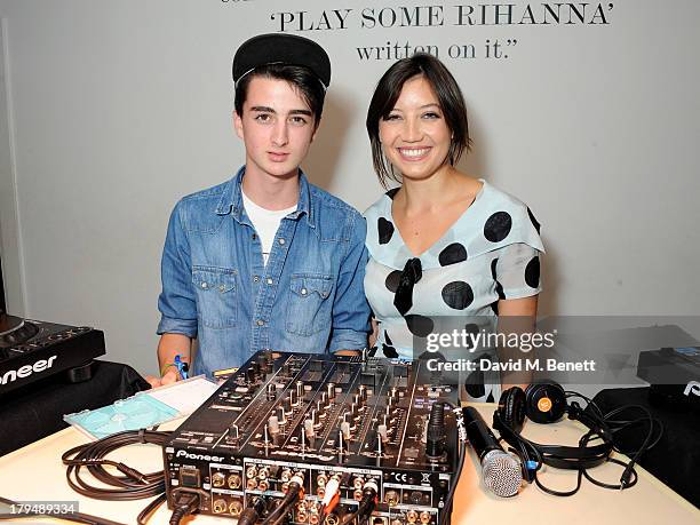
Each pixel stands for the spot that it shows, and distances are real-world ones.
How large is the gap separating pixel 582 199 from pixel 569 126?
0.28 meters

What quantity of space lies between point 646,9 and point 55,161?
247 cm

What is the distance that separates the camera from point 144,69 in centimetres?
257

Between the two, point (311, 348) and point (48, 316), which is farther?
point (48, 316)

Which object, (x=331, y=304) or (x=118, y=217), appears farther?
(x=118, y=217)

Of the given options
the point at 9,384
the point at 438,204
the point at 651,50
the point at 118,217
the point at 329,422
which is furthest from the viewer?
the point at 118,217

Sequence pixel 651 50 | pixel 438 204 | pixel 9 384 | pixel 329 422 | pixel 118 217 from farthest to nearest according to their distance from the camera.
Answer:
pixel 118 217 → pixel 651 50 → pixel 438 204 → pixel 9 384 → pixel 329 422

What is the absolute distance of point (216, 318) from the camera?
1723mm

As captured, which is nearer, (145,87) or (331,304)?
(331,304)

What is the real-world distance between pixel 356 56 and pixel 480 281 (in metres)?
1.22

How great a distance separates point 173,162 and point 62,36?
712mm

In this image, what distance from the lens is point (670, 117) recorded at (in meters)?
2.33

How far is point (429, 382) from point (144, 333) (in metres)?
1.94

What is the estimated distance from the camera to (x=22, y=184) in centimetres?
283

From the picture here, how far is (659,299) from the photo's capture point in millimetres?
2473

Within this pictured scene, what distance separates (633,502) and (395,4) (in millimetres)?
1925

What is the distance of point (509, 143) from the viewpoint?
239 cm

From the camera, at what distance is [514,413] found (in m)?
1.21

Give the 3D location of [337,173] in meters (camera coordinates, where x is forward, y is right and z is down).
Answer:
(2.50, -0.05, -0.36)

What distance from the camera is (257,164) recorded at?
170 cm

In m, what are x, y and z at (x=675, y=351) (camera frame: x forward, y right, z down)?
(1.37, 0.71, 0.20)

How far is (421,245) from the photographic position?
5.42 ft

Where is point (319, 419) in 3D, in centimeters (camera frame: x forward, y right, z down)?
(103, -5, 26)
